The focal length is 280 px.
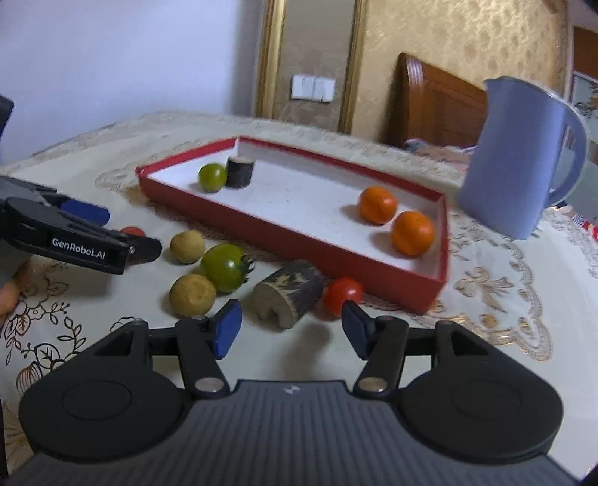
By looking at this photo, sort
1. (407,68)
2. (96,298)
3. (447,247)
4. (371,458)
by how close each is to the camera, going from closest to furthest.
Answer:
(371,458) → (96,298) → (447,247) → (407,68)

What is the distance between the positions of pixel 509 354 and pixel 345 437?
198 millimetres

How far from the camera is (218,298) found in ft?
0.602

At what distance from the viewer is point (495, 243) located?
0.956 ft

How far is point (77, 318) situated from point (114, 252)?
0.062 m

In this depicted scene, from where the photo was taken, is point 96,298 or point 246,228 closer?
point 96,298

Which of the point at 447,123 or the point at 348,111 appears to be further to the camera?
the point at 447,123

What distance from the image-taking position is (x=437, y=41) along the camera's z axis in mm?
1009

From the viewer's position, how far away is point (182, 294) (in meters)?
0.158

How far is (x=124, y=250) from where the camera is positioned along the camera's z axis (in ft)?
0.468

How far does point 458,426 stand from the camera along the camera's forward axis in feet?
0.124

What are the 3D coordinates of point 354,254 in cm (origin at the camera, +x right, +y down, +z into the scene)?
(4.3, 1.3, 18.7)

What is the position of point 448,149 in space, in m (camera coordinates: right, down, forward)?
(0.740, -0.406, 1.113)

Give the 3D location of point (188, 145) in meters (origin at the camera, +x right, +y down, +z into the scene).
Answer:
(-0.190, -0.169, 0.474)

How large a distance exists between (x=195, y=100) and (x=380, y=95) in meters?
0.792

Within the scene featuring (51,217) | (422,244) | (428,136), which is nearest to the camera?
(51,217)

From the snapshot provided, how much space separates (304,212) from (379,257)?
9.6 centimetres

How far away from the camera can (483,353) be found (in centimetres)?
6.3

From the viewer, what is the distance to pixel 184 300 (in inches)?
6.16

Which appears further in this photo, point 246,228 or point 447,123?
point 447,123

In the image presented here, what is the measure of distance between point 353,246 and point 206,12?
40.83 inches

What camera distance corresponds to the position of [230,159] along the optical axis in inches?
12.64

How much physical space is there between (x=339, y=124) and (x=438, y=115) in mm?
523
